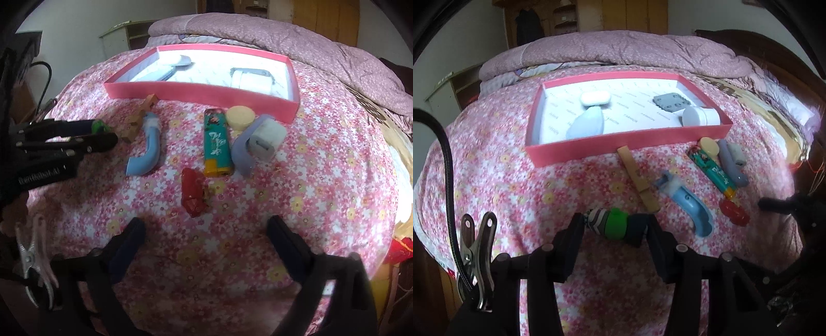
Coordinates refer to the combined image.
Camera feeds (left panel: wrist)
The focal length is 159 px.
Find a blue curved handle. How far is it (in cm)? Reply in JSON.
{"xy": [150, 147], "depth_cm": 13.6}
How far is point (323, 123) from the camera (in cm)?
15.9
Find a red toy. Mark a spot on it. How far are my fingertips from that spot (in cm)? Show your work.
Where the fingertips would meet: pixel (207, 217), depth ≈ 12.9 cm
Red toy: pixel (193, 192), depth ≈ 11.4 cm
Forward = object depth - fingertip depth = 11.4 - 12.9 = -1.5 cm
Right of the fingertips ≈ -1.0 cm
Down from the fingertips ≈ -2.3 cm
Distance = √(forward² + right² + down²) = √((-1.5)² + (-1.0)² + (-2.3)²) = 2.9 cm
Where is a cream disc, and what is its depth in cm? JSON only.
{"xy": [240, 117], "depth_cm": 15.3}
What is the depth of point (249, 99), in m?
0.150
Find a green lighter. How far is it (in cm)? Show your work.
Location: (217, 142)
Edge pixels: (203, 143), (228, 142)
Apparent size = √((228 - 203)² + (143 - 142)²) = 25 px
Real size ≈ 2.2 cm
Distance from the camera = focal length · real size / apparent size = 159 · 2.2 / 25 = 14.0 cm
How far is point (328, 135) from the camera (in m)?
0.149
